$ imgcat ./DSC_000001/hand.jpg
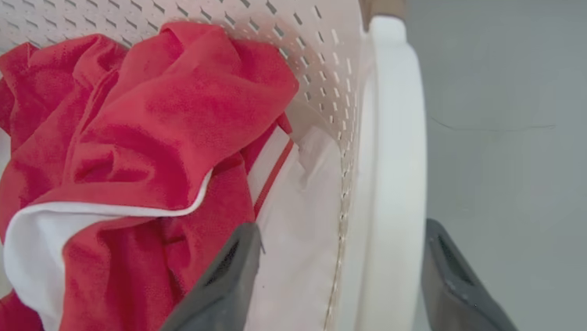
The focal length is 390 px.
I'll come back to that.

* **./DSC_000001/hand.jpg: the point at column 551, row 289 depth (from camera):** 20.1 cm
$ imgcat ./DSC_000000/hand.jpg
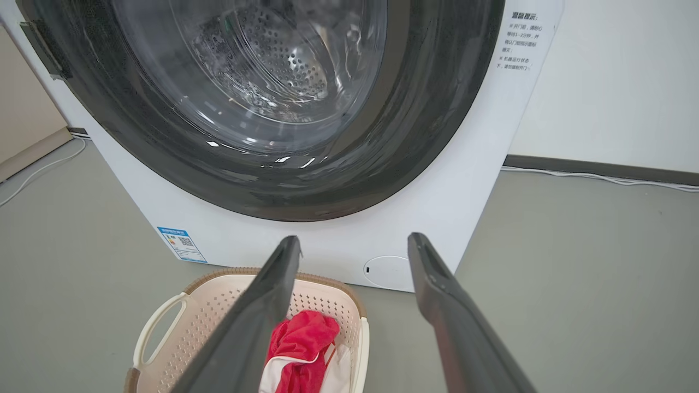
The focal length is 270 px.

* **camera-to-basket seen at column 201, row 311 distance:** 48.8 cm
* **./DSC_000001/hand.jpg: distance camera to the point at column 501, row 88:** 22.9 cm
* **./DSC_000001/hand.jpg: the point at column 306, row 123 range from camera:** 20.6 cm
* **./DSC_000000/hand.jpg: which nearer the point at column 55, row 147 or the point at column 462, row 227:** the point at column 462, row 227
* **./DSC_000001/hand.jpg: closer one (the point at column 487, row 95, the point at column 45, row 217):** the point at column 45, row 217
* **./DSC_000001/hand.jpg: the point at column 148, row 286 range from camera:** 16.6 cm
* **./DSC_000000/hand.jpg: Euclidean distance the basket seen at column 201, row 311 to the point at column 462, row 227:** 47.9 cm
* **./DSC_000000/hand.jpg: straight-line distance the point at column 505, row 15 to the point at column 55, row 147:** 168.4 cm
